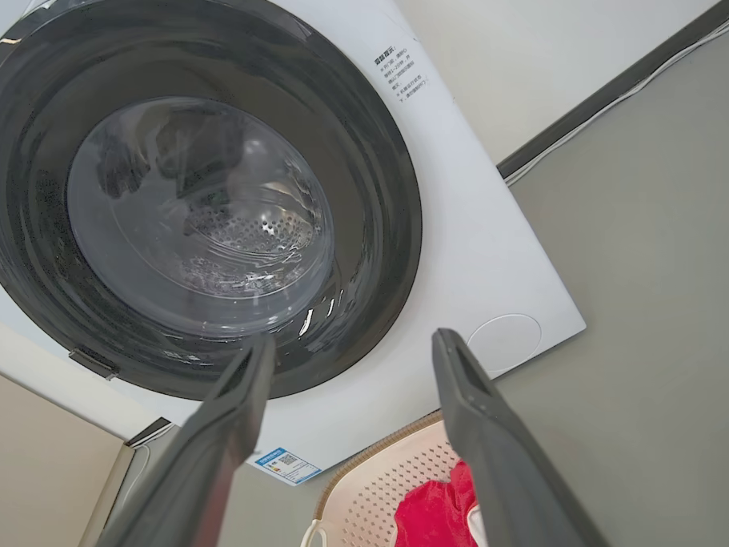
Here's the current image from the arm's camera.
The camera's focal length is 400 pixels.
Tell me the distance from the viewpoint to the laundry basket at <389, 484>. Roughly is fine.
559 mm.

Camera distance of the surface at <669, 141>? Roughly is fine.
700 mm.

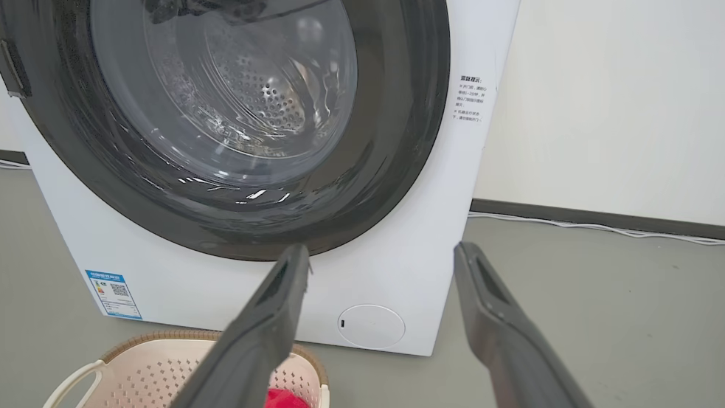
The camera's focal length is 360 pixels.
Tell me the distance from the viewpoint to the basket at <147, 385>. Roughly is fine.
509 mm.

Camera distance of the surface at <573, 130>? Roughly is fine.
851 mm.

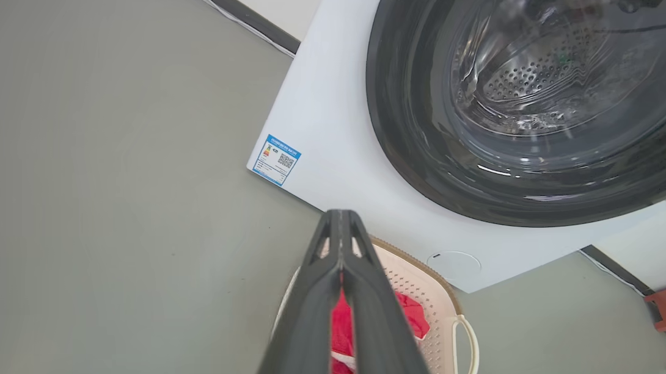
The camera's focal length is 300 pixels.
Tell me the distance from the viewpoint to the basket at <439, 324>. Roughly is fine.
527 mm.

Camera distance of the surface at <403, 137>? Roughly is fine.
453 mm.

